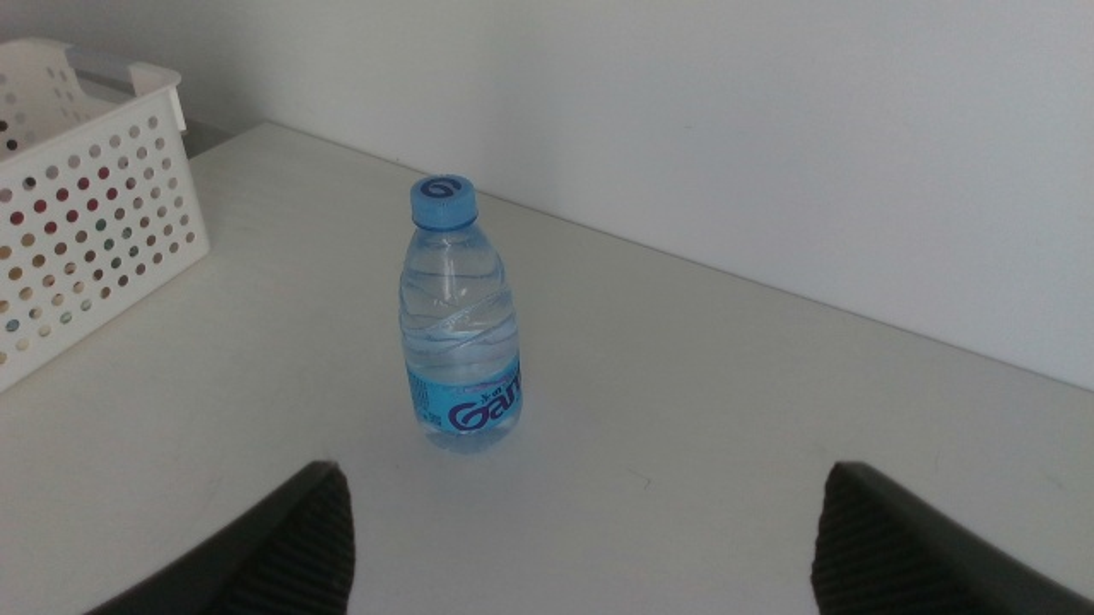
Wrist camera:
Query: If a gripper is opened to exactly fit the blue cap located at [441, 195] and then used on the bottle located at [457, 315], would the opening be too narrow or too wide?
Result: too narrow
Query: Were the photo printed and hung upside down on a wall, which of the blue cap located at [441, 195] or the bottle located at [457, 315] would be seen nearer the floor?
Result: the blue cap
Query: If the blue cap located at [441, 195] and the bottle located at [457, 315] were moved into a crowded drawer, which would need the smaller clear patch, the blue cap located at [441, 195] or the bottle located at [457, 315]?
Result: the blue cap
